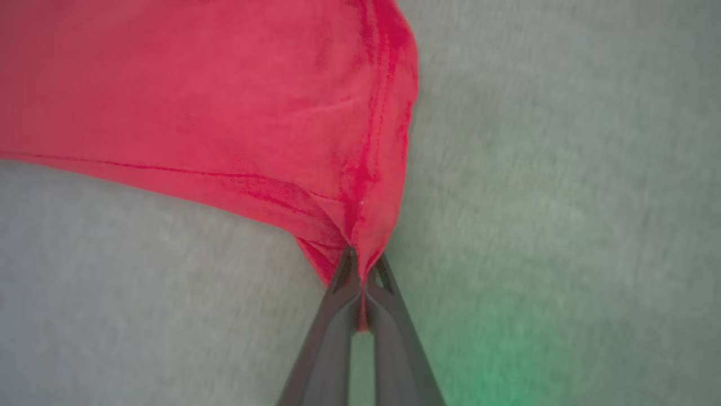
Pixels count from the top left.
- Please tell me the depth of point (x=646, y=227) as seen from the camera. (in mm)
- 98 millimeters.
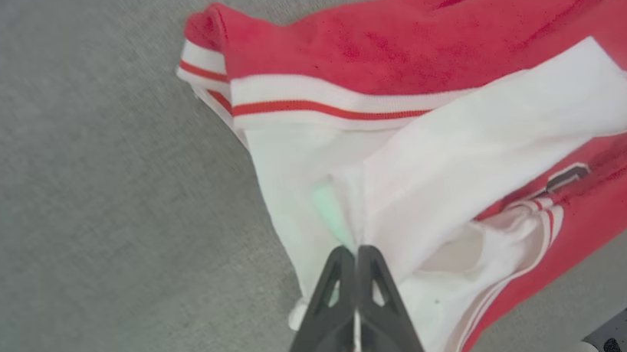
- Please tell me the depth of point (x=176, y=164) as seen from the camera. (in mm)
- 211 millimeters.
